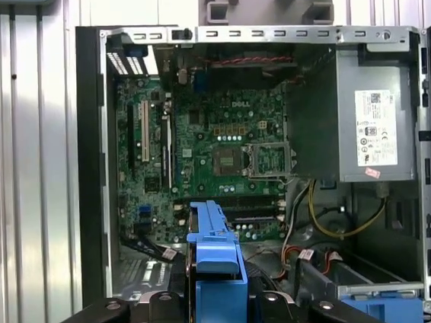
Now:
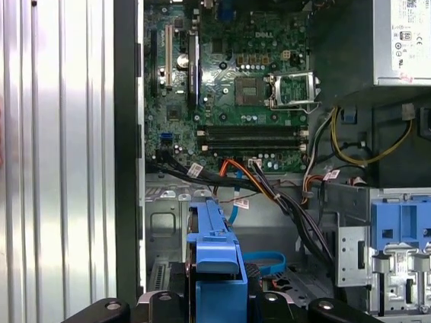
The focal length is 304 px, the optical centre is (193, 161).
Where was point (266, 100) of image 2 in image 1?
[243, 169]
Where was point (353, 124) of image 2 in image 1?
[332, 189]
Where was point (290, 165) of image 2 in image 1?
[269, 233]
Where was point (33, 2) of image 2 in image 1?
[13, 76]
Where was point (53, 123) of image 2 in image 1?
[34, 195]
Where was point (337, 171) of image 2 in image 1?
[311, 252]
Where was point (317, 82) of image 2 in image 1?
[293, 155]
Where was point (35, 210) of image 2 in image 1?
[17, 281]
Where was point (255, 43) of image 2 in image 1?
[232, 112]
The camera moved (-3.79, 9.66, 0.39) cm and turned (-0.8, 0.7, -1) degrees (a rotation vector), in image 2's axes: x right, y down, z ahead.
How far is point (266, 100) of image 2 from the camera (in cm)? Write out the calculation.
Match in image 1: (243, 169)
Lens distortion: small
Corrected for the turn = (243, 169) rotated by (0.8, -0.7, 1) degrees = (239, 166)
Parallax in y = 166 − 100 = 66 px
Pixels from centre = 166 − 161 = 5 px
Depth = (focal length × move down − pixels from centre × move ahead) / parallax = (304 × 9.66 − 5 × 0.39) / 66 = (2936.64 − 1.95) / 66 = 2934.69 / 66 = 44.5 cm
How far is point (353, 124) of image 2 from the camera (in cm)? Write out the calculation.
Match in image 1: (332, 189)
Lens distortion: small
Corrected for the turn = (332, 189) rotated by (0.8, -0.7, 1) degrees = (327, 187)
Parallax in y = 187 − 124 = 63 px
Pixels from centre = 187 − 161 = 26 px
Depth = (focal length × move down − pixels from centre × move ahead) / parallax = (304 × 9.66 − 26 × 0.39) / 63 = (2936.64 − 10.14) / 63 = 2926.5 / 63 = 46.5 cm
